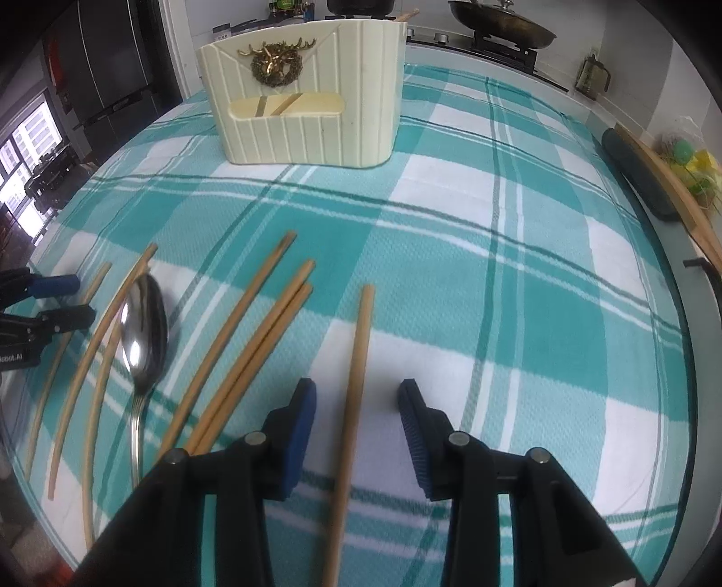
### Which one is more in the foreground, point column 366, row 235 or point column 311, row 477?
point column 311, row 477

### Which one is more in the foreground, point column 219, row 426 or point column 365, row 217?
point column 219, row 426

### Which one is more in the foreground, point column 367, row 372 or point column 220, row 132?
point column 367, row 372

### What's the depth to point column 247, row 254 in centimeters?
16.0

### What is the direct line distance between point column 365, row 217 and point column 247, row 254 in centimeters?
7.9

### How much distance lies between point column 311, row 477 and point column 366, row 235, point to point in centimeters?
13.6

